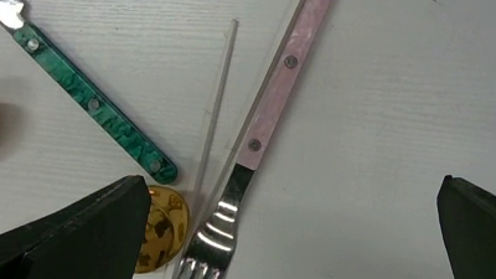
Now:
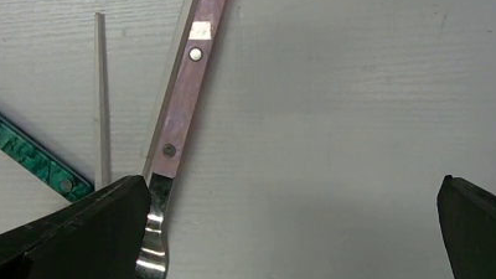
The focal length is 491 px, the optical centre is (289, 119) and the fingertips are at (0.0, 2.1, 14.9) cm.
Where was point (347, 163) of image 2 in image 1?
[412, 177]
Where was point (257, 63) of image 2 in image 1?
[343, 77]
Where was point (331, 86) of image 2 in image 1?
[406, 105]
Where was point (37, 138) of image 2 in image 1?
[133, 119]
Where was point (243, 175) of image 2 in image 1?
[317, 176]
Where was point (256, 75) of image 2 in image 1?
[341, 87]
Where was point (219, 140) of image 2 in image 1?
[299, 142]
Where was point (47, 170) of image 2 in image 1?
[140, 149]
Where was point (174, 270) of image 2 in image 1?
[238, 258]
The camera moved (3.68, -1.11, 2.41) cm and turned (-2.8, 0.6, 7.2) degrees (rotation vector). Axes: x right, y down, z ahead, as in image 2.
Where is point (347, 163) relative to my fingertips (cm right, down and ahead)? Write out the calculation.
In image 1: (412, 177)
Lens distortion: small
With the camera's turn undone = (412, 177) rotated by (2.8, -0.6, -7.2) degrees = (411, 137)
Disparity in x = 411 - 347 = 64 px
Pixels from centre = 411 - 289 = 122 px
Depth = (focal length * move right - pixels from centre * move ahead) / disparity = (491 * 3.68 - 122 * 2.41) / 64 = (1806.88 - 294.02) / 64 = 1512.86 / 64 = 23.6 cm
Right of the camera = (x - centre x) * depth / focal length = (347 - 289) * 23.6 / 491 = 2.8 cm
Down from the camera = (y - centre y) * depth / focal length = (163 - 119) * 23.6 / 491 = 2.1 cm
Offset = (right, down, depth) - fingertips = (2.8, 2.1, 23.6) - (0.0, 2.1, 14.9) = (2.8, 0.0, 8.7) cm
Would the fingertips close on that exact spot? no
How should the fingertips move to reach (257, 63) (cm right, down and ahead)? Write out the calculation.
In image 1: (343, 77)
Lens distortion: small
With the camera's turn undone = (343, 77) rotated by (2.8, -0.6, -7.2) degrees = (331, 47)
Disparity in x = 331 - 257 = 74 px
Pixels from centre = 331 - 289 = 42 px
Depth = (focal length * move right - pixels from centre * move ahead) / disparity = (491 * 3.68 - 42 * 2.41) / 74 = (1806.88 - 101.22) / 74 = 1705.66 / 74 = 23.0 cm
Right of the camera = (x - centre x) * depth / focal length = (257 - 289) * 23.0 / 491 = -1.5 cm
Down from the camera = (y - centre y) * depth / focal length = (63 - 119) * 23.0 / 491 = -2.6 cm
Offset = (right, down, depth) - fingertips = (-1.5, -2.6, 23.0) - (0.0, 2.1, 14.9) = (-1.5, -4.7, 8.1) cm
Would the fingertips close on that exact spot? no
